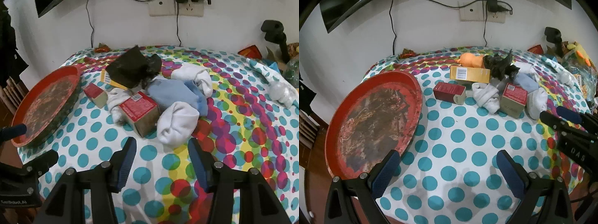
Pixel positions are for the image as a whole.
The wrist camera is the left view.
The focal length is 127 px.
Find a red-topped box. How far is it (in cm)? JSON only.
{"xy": [141, 112], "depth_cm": 16.6}
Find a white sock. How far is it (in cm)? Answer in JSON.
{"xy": [177, 126], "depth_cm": 14.8}
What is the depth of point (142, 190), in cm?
13.6
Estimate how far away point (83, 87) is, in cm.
29.9
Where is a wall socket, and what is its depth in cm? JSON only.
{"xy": [185, 11], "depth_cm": 29.8}
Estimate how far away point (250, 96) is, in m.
0.222
